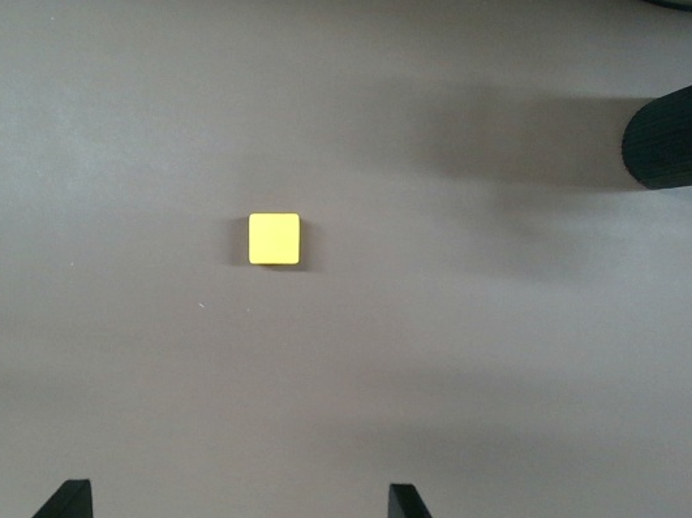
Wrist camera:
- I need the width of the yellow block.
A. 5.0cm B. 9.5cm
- A. 5.0cm
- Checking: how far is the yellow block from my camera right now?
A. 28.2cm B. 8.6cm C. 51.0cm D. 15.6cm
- C. 51.0cm
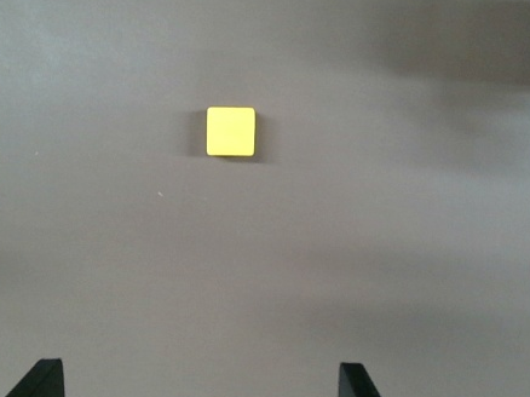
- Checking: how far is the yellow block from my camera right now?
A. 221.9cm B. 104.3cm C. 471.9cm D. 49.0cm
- D. 49.0cm
